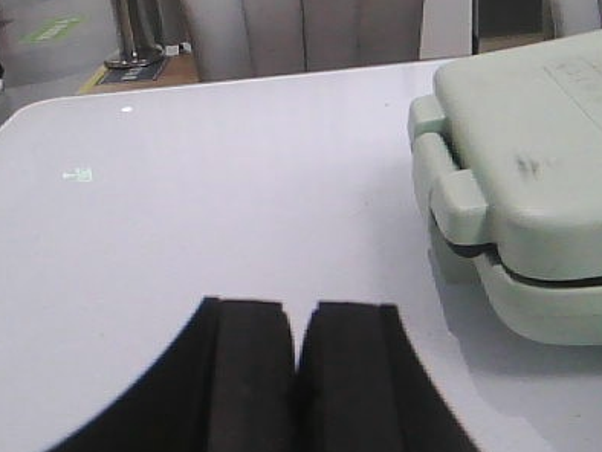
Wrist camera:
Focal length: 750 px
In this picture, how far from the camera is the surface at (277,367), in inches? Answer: 3.9
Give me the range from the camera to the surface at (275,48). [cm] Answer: 161.5
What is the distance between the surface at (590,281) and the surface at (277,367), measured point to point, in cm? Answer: 29.0
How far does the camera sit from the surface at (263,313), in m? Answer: 0.111
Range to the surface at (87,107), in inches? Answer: 35.1
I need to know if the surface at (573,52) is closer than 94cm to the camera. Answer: Yes.
